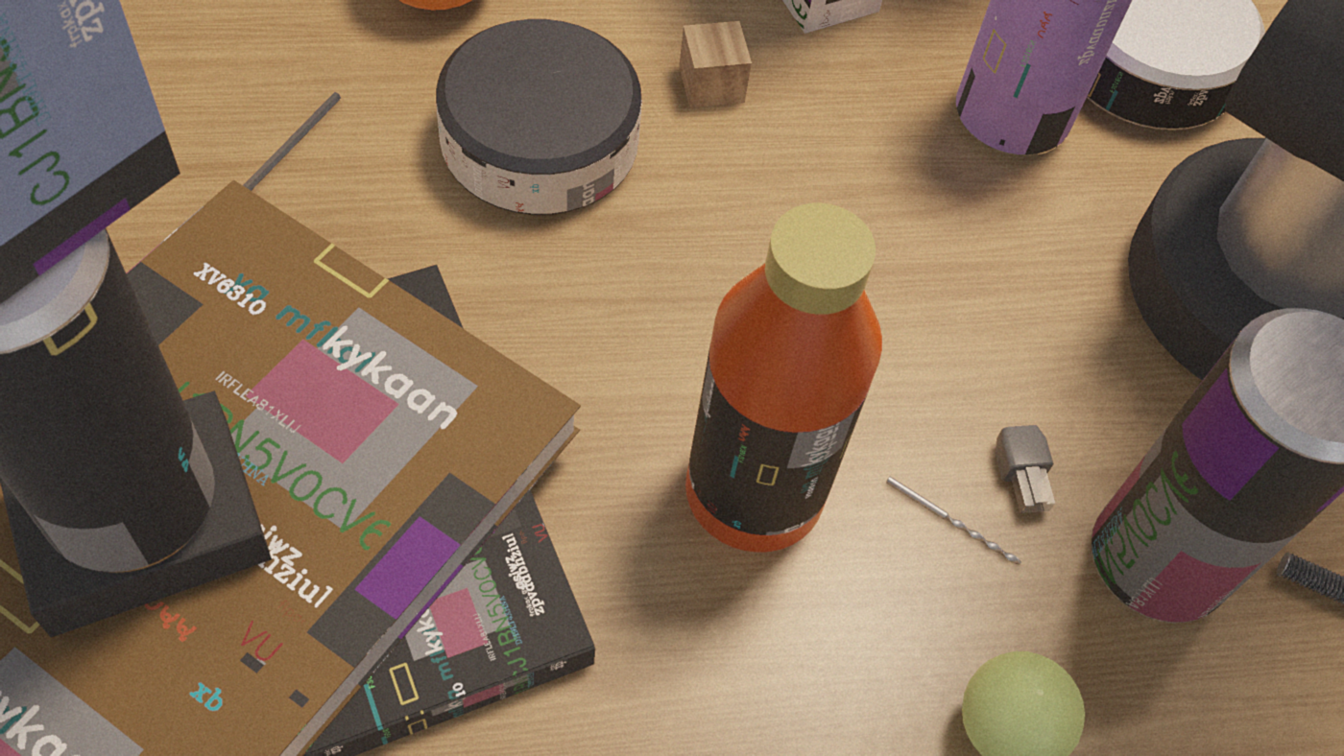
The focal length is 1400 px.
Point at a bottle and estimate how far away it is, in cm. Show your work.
Position in the image: (785, 382)
Edges: (708, 351), (863, 403)
Size in the image = √((863 - 708)² + (403 - 351)²) = 163 px
Physical size ≈ 5.0 cm
Distance from the camera = focal length × physical size / size in the image = 1400 × 5.0 / 163 = 42.9 cm
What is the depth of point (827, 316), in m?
0.406
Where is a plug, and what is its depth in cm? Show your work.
Position in the image: (1026, 466)
Edges: (1022, 426), (1028, 511)
Size in the image = √((1028 - 1022)² + (511 - 426)²) = 85 px
Physical size ≈ 3.3 cm
Distance from the camera = focal length × physical size / size in the image = 1400 × 3.3 / 85 = 54.4 cm
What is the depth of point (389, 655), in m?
0.468
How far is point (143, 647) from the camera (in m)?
0.444
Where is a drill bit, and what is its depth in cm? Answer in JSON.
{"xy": [946, 516], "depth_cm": 52.6}
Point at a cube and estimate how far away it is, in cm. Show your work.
Position in the image: (714, 63)
Edges: (711, 23), (719, 105)
Size in the image = √((719 - 711)² + (105 - 23)²) = 82 px
Physical size ≈ 3.6 cm
Distance from the camera = focal length × physical size / size in the image = 1400 × 3.6 / 82 = 61.5 cm
